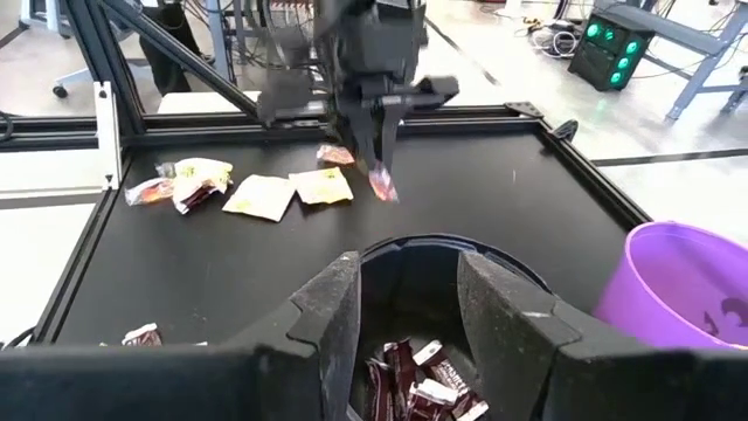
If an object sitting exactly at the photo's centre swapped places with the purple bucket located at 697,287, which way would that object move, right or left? right
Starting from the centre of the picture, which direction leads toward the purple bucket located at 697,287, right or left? right
